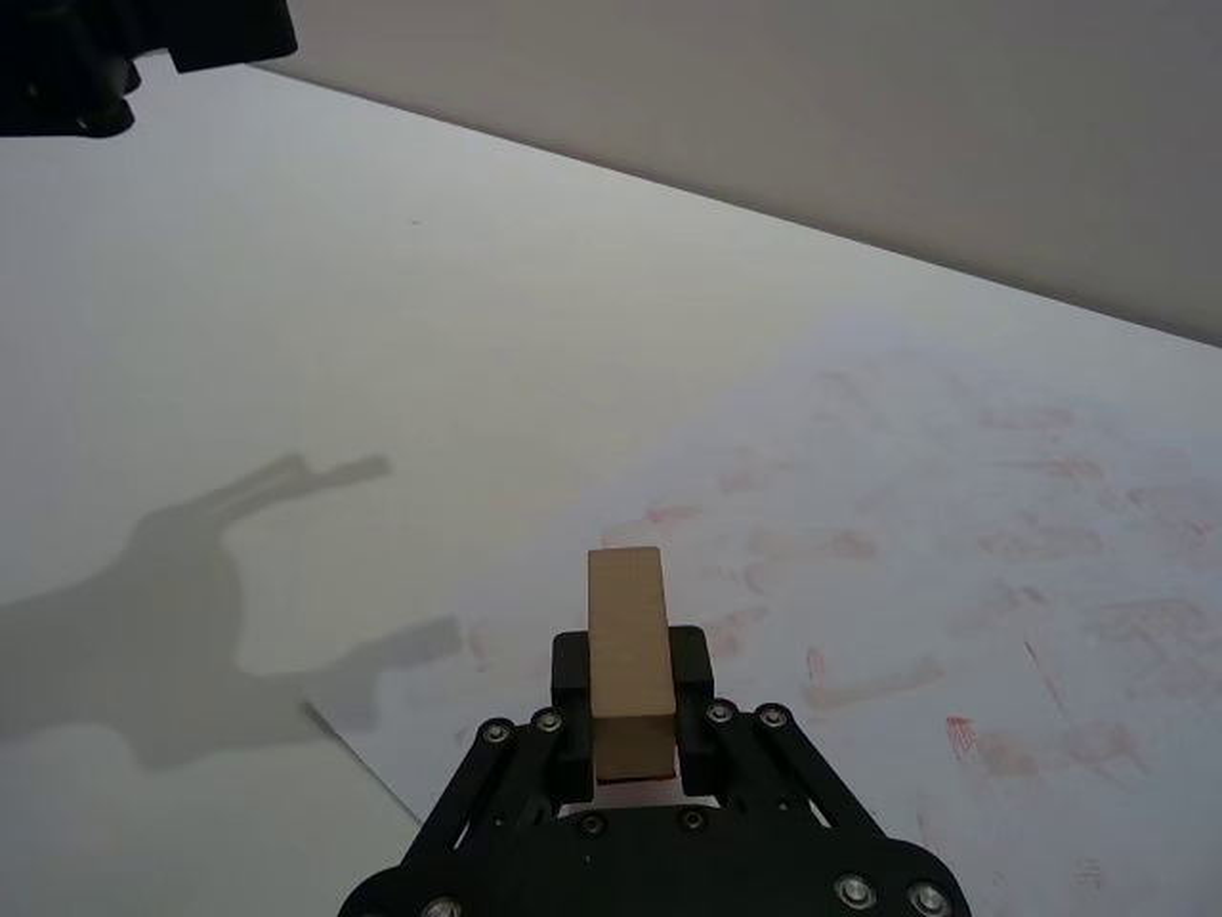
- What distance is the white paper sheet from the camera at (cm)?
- 24.0 cm
